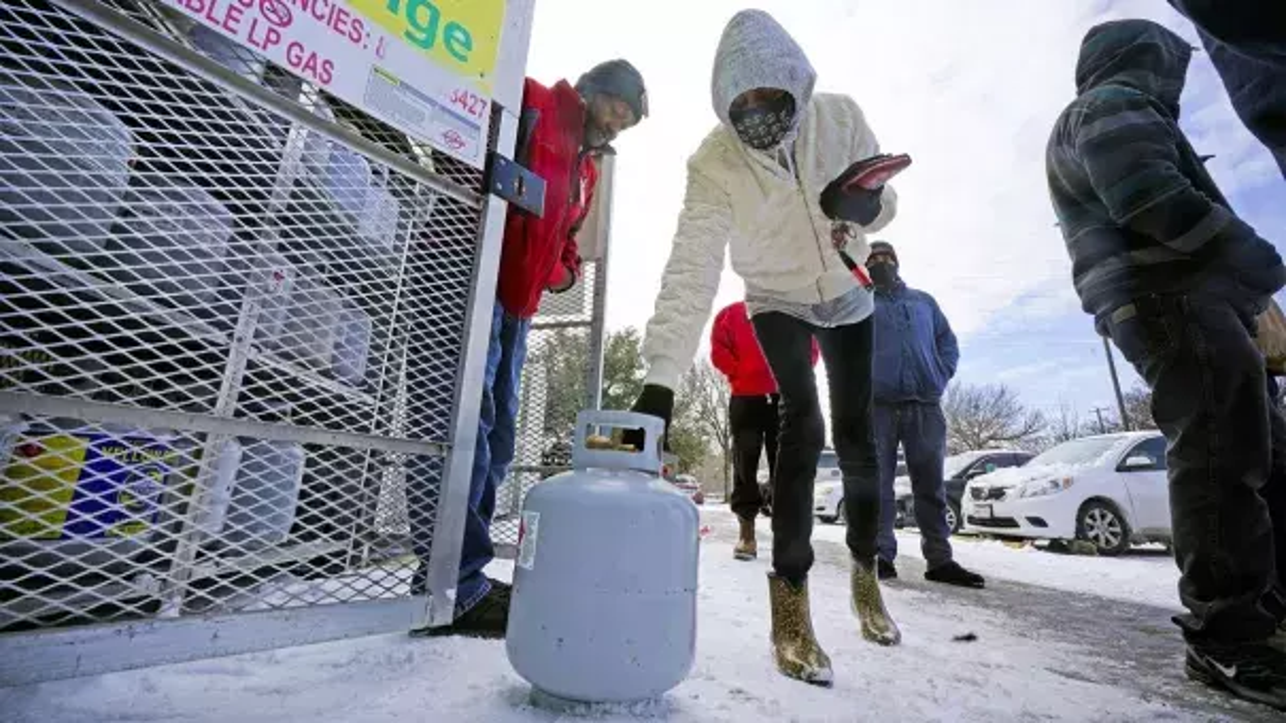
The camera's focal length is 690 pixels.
the blue jeans at pixel 492,451 depth estimate: 1.96 m
camera distance the hooded sweatshirt at pixel 759,198 minus the gold ankle boot at pixel 796,634: 0.29 m
the black shoe at pixel 477,617 observed depth: 1.64 m
depth to the spot at 479,28: 1.56 m
farther target (the spot at 764,171, the spot at 254,279): The spot at 764,171
the spot at 111,154 distance to camera: 1.13 m
Euclidean distance the black shoe at pixel 477,617 to the blue jeans at pixel 492,451: 0.48 m
